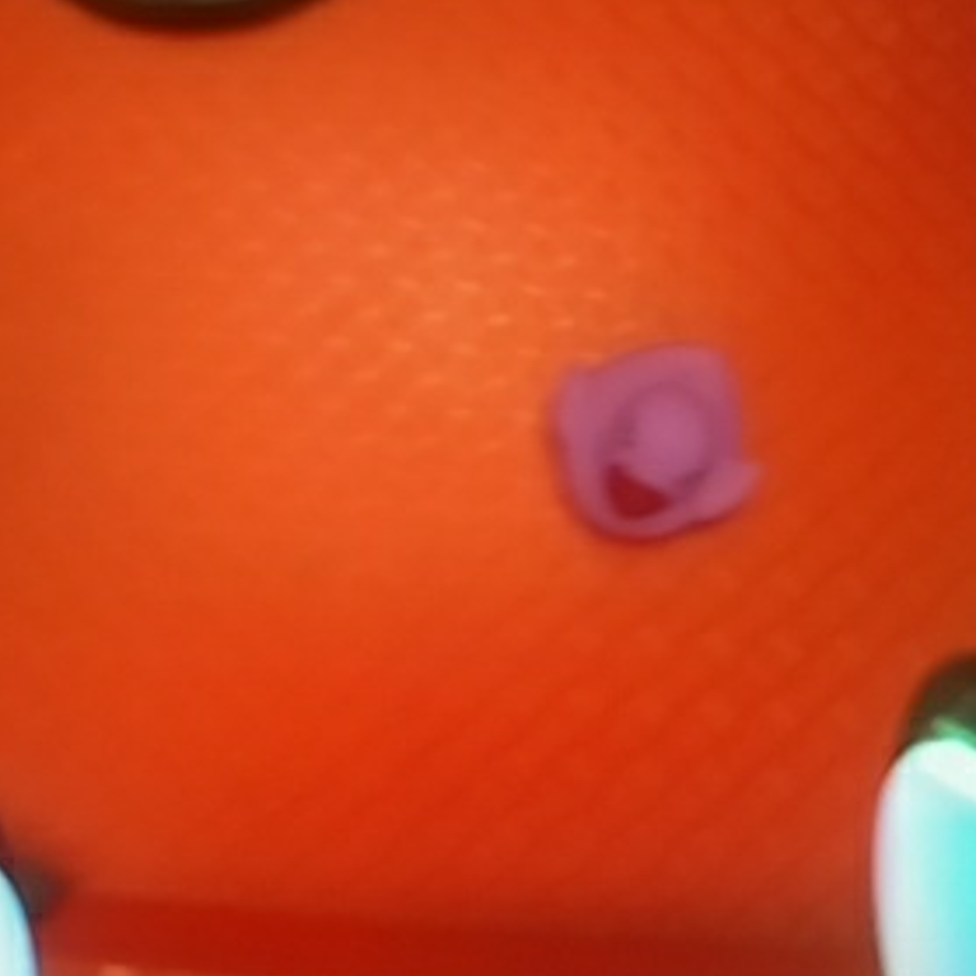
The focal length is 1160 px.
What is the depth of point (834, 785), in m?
0.229
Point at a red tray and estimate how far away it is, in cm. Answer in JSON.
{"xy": [449, 26], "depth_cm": 25.2}
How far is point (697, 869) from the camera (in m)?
0.226
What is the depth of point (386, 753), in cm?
22.9
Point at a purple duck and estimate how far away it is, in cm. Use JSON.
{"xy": [655, 446], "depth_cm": 23.0}
